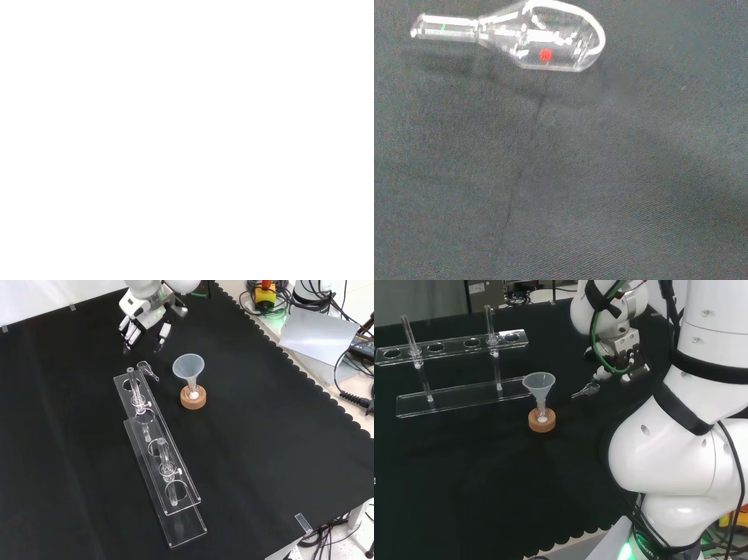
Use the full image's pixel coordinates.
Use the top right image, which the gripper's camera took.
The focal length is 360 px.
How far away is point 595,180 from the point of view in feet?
0.602

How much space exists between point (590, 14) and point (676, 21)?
6.3cm

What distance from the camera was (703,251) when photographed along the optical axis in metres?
0.174

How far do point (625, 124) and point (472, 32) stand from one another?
103 mm

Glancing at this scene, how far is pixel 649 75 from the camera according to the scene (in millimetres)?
226

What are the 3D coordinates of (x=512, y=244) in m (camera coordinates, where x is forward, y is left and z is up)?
(0.161, 0.022, -0.047)

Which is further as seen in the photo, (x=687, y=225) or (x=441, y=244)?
(x=687, y=225)

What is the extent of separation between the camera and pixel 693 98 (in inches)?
8.77

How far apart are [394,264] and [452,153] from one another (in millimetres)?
55

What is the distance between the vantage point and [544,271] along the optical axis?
6.20 inches

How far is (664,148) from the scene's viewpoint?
201mm

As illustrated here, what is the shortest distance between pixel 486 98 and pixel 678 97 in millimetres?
116

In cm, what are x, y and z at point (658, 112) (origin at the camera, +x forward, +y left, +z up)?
(21.3, -5.7, 1.7)

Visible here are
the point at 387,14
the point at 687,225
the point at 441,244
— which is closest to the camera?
the point at 441,244

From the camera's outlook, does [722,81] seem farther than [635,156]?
Yes

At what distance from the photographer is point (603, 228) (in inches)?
6.75

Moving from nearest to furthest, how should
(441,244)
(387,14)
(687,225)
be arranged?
(441,244) → (687,225) → (387,14)

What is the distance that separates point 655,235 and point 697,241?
2.1 centimetres

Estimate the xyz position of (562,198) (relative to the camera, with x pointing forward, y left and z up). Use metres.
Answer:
(0.176, 0.000, -0.029)

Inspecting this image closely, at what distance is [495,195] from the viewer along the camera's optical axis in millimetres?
171

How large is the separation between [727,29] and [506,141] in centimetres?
18.6

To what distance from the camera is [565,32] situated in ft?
0.651
